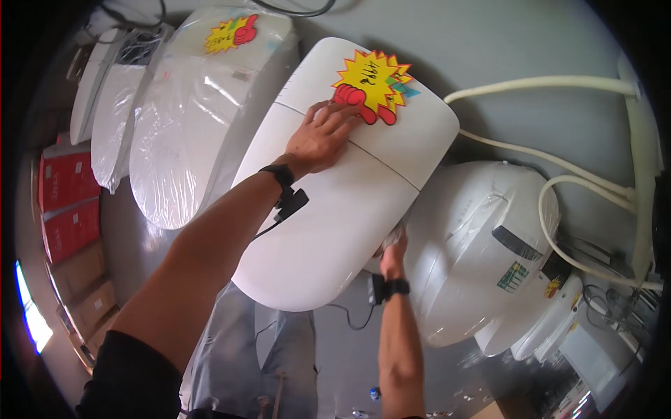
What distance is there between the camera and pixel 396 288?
0.440 metres

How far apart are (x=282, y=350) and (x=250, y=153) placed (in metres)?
0.590

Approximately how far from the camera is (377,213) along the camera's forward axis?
0.462m

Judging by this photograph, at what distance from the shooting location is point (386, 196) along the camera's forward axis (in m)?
0.453

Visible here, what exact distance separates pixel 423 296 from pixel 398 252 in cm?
23.1

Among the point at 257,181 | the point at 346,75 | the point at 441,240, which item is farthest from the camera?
the point at 441,240

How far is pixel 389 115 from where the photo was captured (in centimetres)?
37.7

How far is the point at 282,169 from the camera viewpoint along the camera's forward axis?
1.070 feet

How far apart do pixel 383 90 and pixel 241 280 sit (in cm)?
57.1

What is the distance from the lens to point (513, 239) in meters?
0.445

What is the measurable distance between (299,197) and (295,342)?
0.500 m

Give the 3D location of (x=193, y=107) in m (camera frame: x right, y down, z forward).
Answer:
(-0.388, -0.305, 0.397)

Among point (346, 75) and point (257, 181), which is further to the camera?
point (346, 75)

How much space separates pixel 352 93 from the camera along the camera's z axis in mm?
365

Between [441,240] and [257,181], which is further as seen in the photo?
[441,240]

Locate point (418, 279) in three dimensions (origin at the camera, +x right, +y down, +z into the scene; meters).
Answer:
(0.251, 0.182, 0.666)

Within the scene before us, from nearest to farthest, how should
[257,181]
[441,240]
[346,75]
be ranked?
[257,181]
[346,75]
[441,240]

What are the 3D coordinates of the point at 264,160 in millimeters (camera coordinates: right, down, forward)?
(-172, -141, 440)

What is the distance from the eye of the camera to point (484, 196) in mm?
464

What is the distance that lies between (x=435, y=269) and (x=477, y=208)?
21.7 cm

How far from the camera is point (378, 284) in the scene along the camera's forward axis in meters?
0.451

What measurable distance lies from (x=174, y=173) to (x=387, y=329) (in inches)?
26.48
